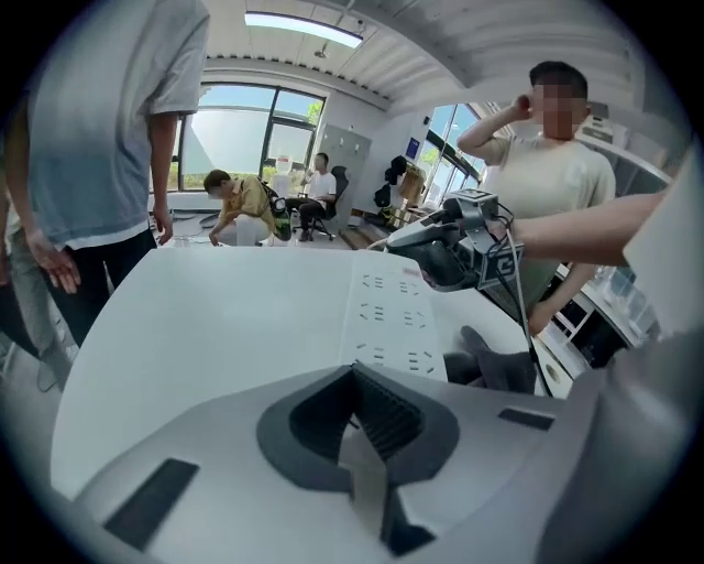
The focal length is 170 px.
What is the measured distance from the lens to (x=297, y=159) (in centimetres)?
279.3

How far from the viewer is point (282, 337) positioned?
6.88 inches

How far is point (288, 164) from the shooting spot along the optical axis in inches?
92.38

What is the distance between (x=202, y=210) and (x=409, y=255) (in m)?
3.712

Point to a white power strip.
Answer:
(399, 320)

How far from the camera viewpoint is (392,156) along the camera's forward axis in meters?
3.034

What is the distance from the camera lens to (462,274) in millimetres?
204

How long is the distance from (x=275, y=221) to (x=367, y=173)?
8.070 feet

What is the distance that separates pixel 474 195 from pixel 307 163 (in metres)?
3.697

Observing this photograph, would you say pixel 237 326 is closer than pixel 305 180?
Yes

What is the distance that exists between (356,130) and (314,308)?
3763 millimetres

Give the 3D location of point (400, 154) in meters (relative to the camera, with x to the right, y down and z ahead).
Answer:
(1.100, -2.817, 3.053)

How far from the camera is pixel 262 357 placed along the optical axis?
0.488 feet

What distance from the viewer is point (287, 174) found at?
243.8 cm

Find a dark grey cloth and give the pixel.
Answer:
(501,362)

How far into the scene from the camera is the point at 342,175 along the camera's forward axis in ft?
7.652

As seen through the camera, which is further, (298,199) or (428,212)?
(428,212)

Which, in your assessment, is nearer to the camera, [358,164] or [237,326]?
[237,326]

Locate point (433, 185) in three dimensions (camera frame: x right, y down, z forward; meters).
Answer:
(2.285, -2.671, 3.925)
